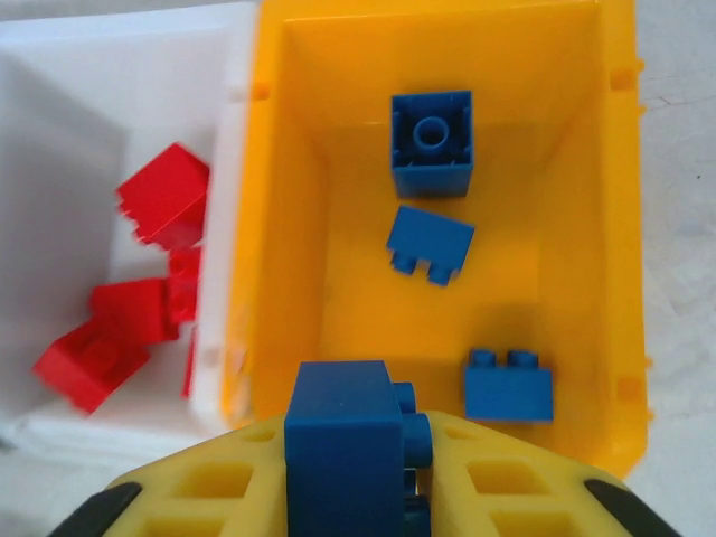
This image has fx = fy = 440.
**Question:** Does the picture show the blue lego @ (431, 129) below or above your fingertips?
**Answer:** The blue lego @ (431, 129) appears above the fingertips in the picture.

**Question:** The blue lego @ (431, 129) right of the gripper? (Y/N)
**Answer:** Y

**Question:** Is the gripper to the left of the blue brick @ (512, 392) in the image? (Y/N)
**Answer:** Y

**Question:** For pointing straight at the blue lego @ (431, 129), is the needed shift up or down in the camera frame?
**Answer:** Pointing the TCP at the blue lego @ (431, 129) means moving it in the image up.

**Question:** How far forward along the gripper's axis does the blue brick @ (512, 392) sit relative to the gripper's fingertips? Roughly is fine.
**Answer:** The forward distance from the fingertips along the gripper's axis to the blue brick @ (512, 392) is 6 centimetres.

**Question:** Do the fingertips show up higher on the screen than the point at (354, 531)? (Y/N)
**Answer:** Y.

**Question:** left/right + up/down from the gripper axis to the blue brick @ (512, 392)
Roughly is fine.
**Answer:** The sideways and vertical offset from the gripper's axis to the blue brick @ (512, 392) is 6 centimetres to the right and 4 centimetres down.

